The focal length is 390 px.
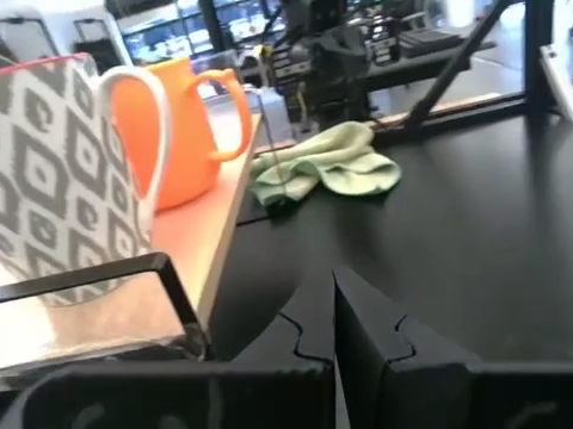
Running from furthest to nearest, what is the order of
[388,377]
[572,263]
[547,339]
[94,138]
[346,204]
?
1. [346,204]
2. [572,263]
3. [547,339]
4. [94,138]
5. [388,377]

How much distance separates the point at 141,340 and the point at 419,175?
482 millimetres

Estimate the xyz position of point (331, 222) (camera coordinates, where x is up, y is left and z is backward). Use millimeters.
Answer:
(-10, -59, -503)

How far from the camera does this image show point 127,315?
169 mm

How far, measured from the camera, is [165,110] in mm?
184

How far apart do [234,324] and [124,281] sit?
0.660 feet

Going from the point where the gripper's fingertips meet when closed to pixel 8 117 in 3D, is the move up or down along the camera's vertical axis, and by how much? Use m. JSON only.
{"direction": "up", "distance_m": 0.056}

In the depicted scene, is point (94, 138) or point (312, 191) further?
point (312, 191)

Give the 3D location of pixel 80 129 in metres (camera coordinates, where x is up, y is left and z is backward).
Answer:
(0.036, 0.086, -0.163)

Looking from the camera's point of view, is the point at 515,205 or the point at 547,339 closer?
the point at 547,339

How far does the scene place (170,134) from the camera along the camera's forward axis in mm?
188

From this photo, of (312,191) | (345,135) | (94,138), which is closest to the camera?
(94,138)

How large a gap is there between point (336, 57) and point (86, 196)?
1.285 feet

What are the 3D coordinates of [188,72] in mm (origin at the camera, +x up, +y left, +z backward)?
(90, 62, -246)

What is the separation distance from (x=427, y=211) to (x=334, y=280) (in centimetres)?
40.1

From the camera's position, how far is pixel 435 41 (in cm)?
103.7

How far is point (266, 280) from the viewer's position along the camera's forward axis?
1.403 ft

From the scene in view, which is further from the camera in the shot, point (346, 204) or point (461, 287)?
point (346, 204)

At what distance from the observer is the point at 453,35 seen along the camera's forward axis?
1.029 meters

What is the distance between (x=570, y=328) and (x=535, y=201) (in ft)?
0.621

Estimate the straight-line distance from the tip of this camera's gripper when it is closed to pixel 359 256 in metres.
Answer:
0.319

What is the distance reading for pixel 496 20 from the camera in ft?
2.033

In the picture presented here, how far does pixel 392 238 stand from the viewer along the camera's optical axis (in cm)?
43.3

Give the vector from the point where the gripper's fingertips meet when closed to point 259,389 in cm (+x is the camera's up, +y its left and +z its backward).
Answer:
(0.4, 1.6, 7.4)

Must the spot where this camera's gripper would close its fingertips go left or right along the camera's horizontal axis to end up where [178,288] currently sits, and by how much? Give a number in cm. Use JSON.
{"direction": "left", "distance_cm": 5.2}

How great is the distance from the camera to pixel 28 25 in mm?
4290

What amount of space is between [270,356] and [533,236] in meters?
0.396
